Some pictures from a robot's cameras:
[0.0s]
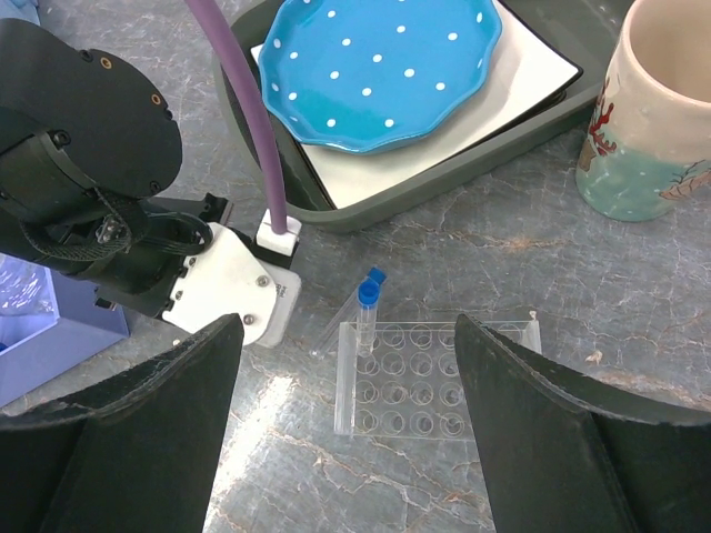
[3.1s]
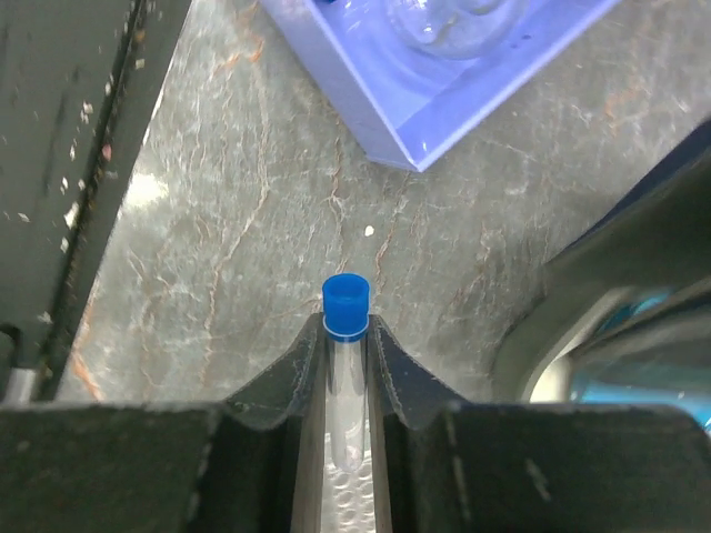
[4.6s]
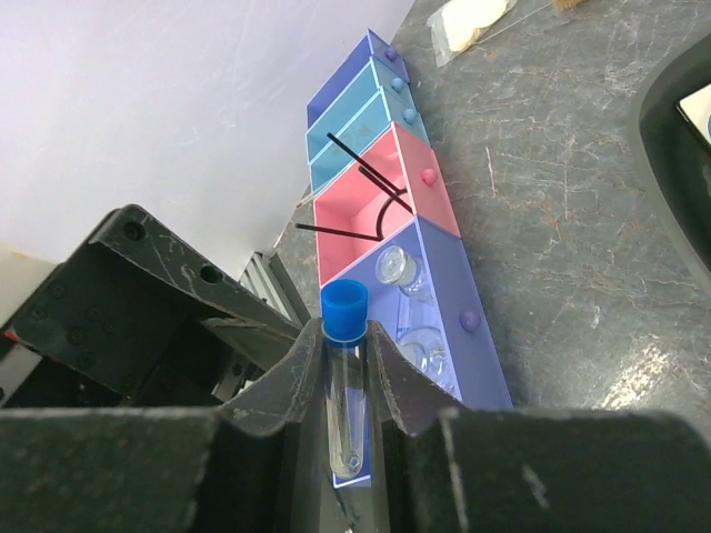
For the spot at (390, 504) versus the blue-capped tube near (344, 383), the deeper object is the blue-capped tube near (344, 383).
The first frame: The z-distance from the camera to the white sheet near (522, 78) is thirty-four centimetres.
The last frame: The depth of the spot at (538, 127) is forty-five centimetres.
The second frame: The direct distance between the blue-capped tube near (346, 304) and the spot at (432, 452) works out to seven centimetres.
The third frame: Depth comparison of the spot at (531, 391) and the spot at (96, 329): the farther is the spot at (531, 391).
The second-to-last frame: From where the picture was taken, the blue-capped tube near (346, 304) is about twelve centimetres away.
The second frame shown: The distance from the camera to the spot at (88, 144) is twenty-three centimetres.
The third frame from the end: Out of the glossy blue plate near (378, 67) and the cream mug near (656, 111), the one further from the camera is the glossy blue plate.
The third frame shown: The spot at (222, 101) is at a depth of seventy-four centimetres.
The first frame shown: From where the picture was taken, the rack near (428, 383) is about thirty-one centimetres away.
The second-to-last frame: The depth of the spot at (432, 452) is four centimetres.
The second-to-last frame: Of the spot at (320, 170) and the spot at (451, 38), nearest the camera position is the spot at (451, 38).
